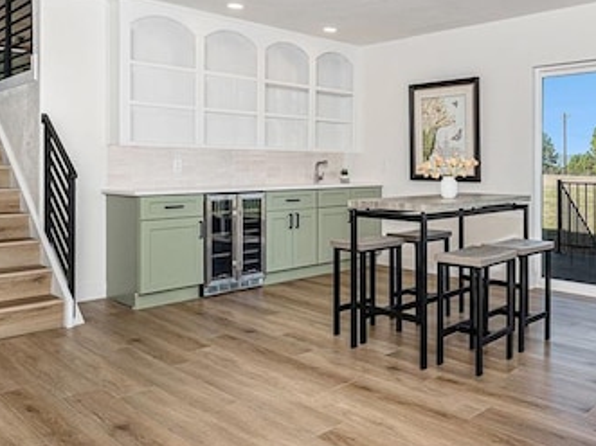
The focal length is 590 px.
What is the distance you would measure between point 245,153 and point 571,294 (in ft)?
11.7

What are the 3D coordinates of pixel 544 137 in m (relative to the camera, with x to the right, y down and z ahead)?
(2.28, -0.78, 5.09)

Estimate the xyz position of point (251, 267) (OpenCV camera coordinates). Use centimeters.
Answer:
(-40, 39, 566)

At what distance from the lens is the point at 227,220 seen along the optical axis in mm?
5460

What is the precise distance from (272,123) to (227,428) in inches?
159

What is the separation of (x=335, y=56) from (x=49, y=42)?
296cm

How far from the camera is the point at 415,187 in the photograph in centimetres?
626

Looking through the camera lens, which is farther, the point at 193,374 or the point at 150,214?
the point at 150,214

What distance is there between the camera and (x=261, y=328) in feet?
14.3

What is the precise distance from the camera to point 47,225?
5113mm

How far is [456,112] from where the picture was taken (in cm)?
570

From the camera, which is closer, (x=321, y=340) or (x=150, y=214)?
(x=321, y=340)

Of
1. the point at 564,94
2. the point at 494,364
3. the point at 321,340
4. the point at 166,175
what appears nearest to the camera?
the point at 494,364

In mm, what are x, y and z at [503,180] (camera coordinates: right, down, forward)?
(1973, -400, 5399)

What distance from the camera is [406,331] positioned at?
420cm

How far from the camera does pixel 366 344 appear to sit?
3.89 m

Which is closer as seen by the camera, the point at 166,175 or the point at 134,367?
the point at 134,367

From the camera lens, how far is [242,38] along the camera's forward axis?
5937 mm

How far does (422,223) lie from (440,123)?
2.70m

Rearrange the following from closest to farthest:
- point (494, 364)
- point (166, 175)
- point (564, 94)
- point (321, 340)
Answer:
point (494, 364)
point (321, 340)
point (564, 94)
point (166, 175)

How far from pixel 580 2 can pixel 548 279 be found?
2448 millimetres

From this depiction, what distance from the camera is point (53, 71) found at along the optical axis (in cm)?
512

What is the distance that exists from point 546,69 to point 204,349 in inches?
147
